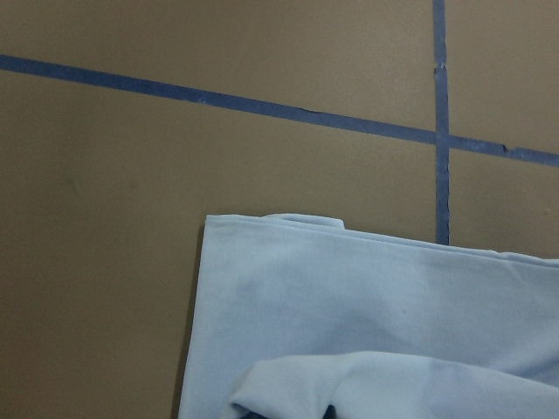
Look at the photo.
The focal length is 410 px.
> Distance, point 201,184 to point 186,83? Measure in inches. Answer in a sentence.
The Euclidean distance from point 201,184 to point 186,83 measures 2.8 in.
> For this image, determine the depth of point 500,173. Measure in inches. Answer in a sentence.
In this image, the depth of point 500,173 is roughly 11.2 in.
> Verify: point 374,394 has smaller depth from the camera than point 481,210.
Yes
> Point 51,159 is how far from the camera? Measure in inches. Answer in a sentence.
Measured from the camera, point 51,159 is 9.3 in away.
